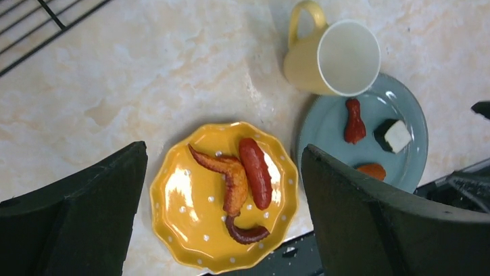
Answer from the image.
For the red sausage at (249,149), the width is 2.7 cm.
The maximum extent of the red sausage at (249,149) is roughly 9.2 cm.
The grey-blue plate at (388,101) sits 43.2 cm from the camera.
The depth of the yellow plate at (187,187) is 37.0 cm.
Looking through the camera, the red sausage at (249,149) is about 35.8 cm away.
